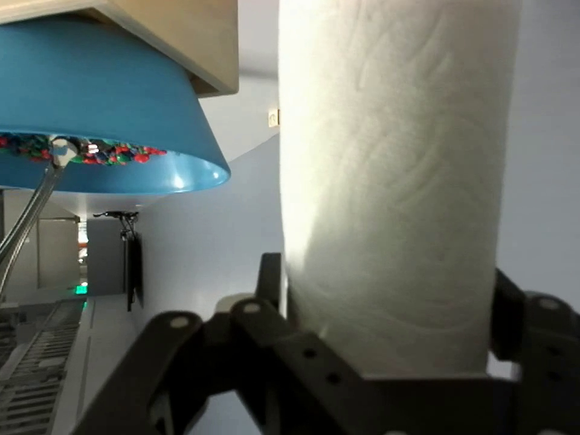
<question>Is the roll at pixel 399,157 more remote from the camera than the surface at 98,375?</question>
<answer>no</answer>
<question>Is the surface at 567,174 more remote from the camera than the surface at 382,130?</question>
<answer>yes</answer>
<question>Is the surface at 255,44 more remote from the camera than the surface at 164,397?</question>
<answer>yes</answer>
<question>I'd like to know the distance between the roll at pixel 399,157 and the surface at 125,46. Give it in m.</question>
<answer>roughly 0.176 metres</answer>
